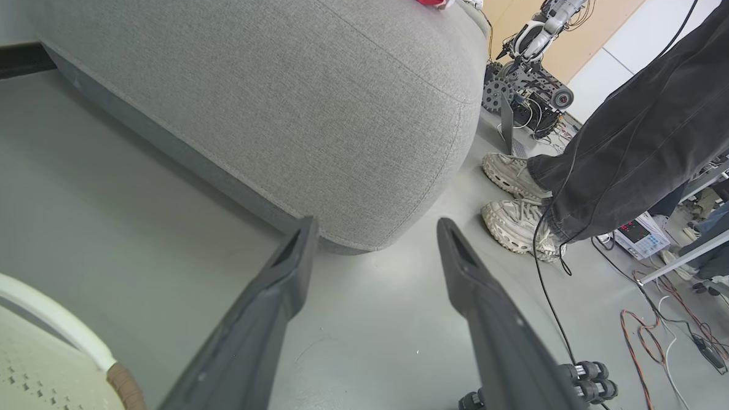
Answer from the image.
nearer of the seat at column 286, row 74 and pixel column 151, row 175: seat at column 286, row 74
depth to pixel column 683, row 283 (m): 1.427
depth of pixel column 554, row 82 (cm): 163.4
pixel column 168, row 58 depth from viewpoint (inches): 12.1
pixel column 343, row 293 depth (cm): 47.0
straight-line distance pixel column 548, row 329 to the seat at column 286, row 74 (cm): 72.5
